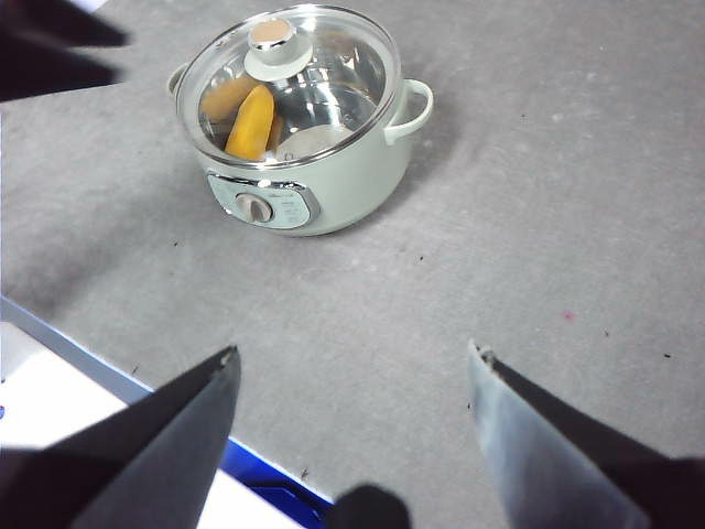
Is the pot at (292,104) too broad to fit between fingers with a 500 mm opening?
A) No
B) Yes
A)
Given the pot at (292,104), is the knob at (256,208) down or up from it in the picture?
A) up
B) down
B)
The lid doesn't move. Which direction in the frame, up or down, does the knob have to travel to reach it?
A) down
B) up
B)
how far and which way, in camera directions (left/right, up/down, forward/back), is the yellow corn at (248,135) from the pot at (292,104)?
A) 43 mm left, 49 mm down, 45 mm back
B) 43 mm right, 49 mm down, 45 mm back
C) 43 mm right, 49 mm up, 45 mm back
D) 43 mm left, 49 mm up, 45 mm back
A)
